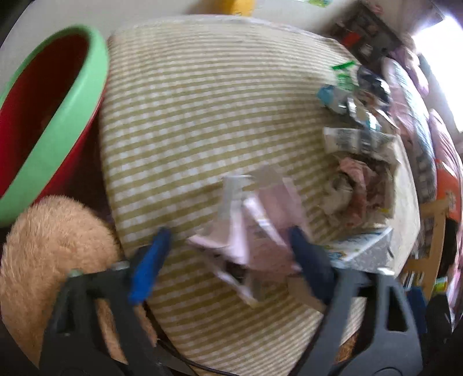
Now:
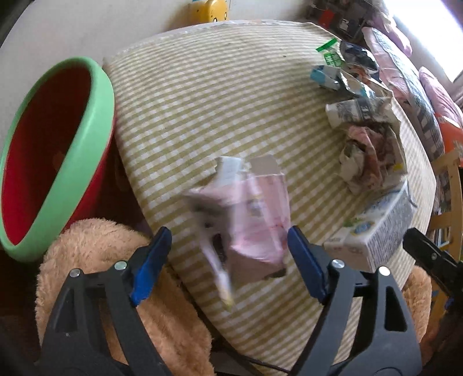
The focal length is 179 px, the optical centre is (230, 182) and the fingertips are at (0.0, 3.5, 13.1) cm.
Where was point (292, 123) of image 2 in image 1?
[283, 139]
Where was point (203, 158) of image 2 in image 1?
[178, 159]
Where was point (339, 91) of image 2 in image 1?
[343, 116]
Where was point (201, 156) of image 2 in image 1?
[176, 157]
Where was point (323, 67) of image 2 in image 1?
[333, 88]
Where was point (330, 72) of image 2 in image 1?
[338, 94]
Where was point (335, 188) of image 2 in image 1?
[313, 217]
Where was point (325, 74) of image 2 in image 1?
[333, 95]
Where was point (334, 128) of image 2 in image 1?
[327, 153]
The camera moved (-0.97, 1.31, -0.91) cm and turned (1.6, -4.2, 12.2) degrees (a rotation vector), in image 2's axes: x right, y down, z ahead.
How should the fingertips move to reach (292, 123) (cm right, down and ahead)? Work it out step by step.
In image 1: (283, 139)
Lens distortion: small
Without the rotation = (283, 139) rotated by (-1.6, 4.2, -12.2) degrees = (287, 132)
Shift in y = 132 - 123 = 9 px, too small to triangulate
Estimated depth ≈ 16.8 cm
Right of the camera ≈ 6.3 cm
Down from the camera ≈ -6.0 cm
Offset = (right, down, depth) - fingertips = (6.3, -6.0, 16.8) - (0.0, 3.5, 13.1) = (6.3, -9.5, 3.7) cm
Between the fingers? no
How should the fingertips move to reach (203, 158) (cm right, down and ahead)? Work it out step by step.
In image 1: (178, 159)
Lens distortion: small
Without the rotation = (178, 159) rotated by (-1.6, 4.2, -12.2) degrees = (189, 174)
Shift in y = 174 - 158 = 16 px
Pixels from centre = 174 - 182 = -8 px
Depth = (focal length × move down - pixels from centre × move ahead) / shift = (179 × 1.31 - (-8) × (-0.91)) / 16 = (234.49 - 7.28) / 16 = 227.21 / 16 = 14.2 cm
Right of the camera = (x - centre x) × depth / focal length = (203 - 230) × 14.2 / 179 = -2.1 cm
Down from the camera = (y - centre y) × depth / focal length = (158 - 182) × 14.2 / 179 = -1.9 cm
Offset = (right, down, depth) - fingertips = (-2.1, -1.9, 14.2) - (0.0, 3.5, 13.1) = (-2.1, -5.4, 1.1) cm
Between the fingers? no
